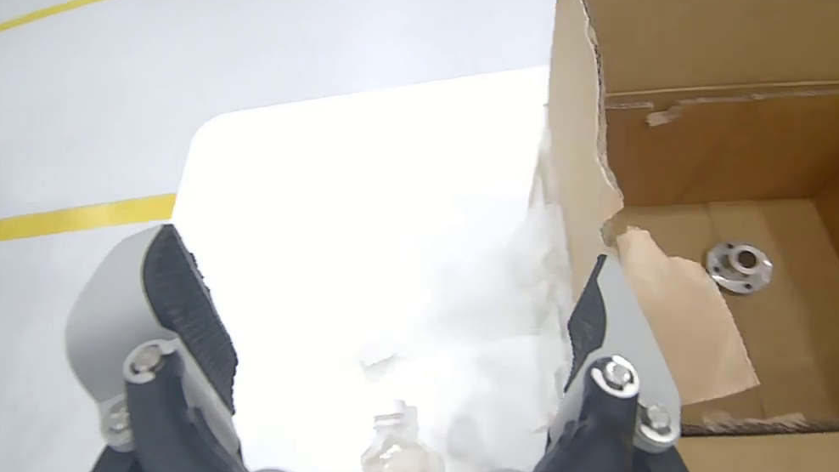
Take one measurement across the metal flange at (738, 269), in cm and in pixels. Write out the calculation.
Physical size ≈ 4.8 cm
Opposite edges: (735, 293), (742, 243)
Apparent size = √((742 − 735)² + (293 − 243)²) = 50 px
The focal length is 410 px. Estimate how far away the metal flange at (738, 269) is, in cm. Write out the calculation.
Distance from the camera = focal length × physical size / apparent size = 410 × 4.8 / 50 = 39.4 cm
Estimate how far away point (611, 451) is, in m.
0.08
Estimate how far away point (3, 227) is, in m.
1.41
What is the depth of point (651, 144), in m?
0.34
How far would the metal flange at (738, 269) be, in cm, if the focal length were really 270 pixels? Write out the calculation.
Distance from the camera = focal length × physical size / apparent size = 270 × 4.8 / 50 = 25.9 cm
